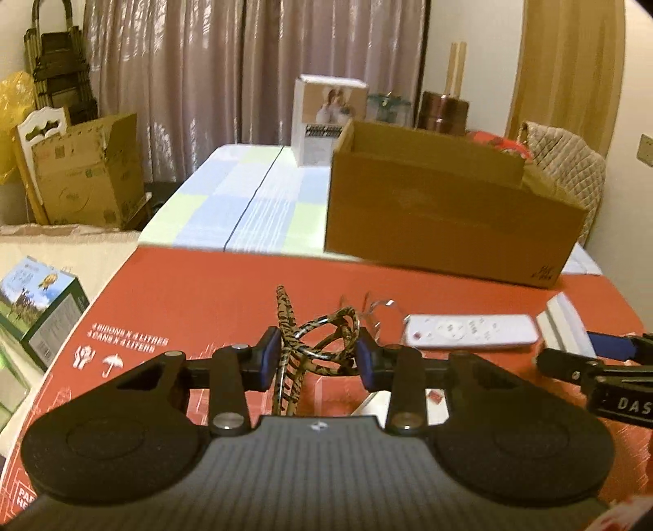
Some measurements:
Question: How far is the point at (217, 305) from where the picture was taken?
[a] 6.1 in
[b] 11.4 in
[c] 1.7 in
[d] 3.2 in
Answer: [b]

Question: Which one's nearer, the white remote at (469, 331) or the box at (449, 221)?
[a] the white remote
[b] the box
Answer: [a]

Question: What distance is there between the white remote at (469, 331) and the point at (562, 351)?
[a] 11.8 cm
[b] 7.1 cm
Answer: [a]

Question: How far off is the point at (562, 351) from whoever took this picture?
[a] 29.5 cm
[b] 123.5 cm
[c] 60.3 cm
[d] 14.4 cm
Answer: [d]

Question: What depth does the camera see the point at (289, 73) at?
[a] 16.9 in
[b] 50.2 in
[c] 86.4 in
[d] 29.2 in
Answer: [b]

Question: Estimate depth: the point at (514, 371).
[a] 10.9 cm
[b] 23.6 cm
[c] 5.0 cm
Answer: [b]

